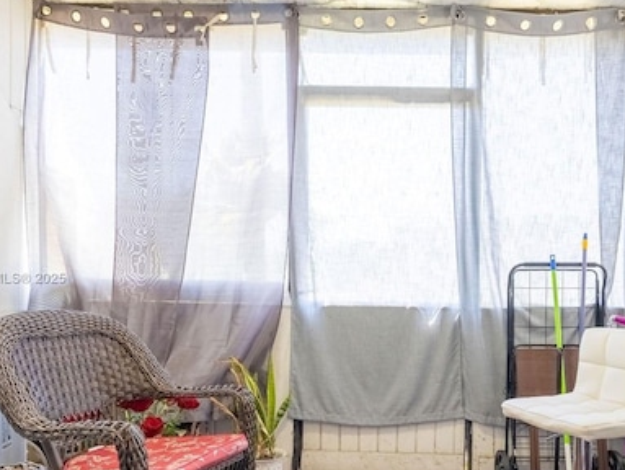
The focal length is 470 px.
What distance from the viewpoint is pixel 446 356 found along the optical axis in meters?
2.41

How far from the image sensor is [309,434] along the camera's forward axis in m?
2.53

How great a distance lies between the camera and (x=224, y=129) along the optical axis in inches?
104

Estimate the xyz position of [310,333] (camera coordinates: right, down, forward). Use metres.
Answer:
(0.00, 0.54, 2.53)

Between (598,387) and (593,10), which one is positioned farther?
(593,10)

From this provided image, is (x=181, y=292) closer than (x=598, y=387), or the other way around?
(x=598, y=387)

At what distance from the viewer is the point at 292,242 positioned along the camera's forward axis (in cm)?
258

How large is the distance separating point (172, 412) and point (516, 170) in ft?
7.09

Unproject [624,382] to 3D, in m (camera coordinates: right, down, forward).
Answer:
(1.15, 0.54, 1.57)

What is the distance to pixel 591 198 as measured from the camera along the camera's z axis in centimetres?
236

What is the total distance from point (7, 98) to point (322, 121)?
151 centimetres

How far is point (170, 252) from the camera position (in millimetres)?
2600

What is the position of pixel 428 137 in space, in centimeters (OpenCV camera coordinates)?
(63, -51, 252)

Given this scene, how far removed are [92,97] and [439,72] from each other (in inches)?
72.1

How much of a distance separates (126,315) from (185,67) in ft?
4.35

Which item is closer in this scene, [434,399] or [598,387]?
[598,387]

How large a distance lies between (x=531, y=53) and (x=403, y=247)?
1.23 meters

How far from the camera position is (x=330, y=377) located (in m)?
2.49

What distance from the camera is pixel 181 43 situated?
8.89ft

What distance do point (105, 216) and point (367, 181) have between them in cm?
139

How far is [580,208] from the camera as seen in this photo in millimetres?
2372

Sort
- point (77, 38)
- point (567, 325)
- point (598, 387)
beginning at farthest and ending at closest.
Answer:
point (77, 38) → point (567, 325) → point (598, 387)

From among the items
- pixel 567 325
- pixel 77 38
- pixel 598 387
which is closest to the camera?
pixel 598 387
